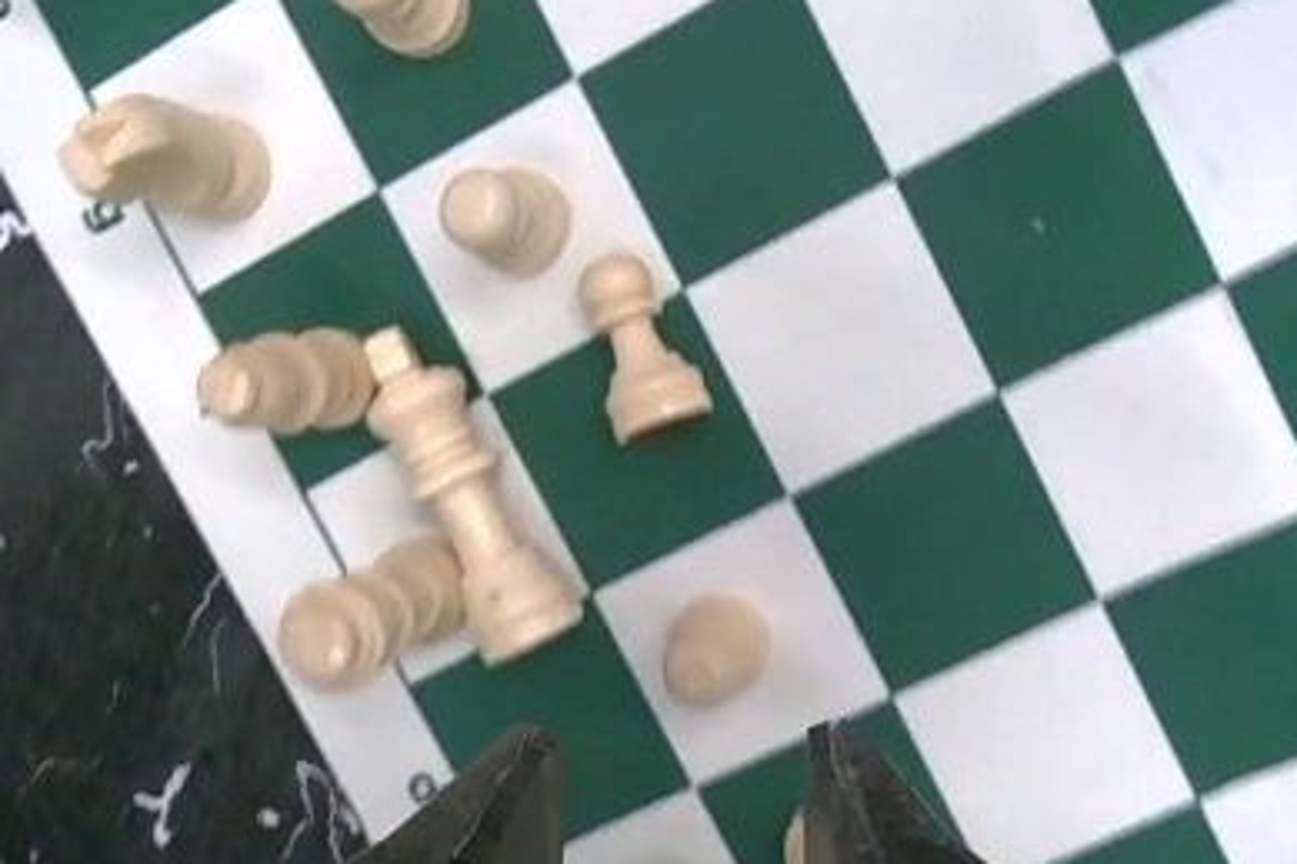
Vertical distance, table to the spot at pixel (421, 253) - 0.0cm.
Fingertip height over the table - 9.2cm.
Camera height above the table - 23.3cm.
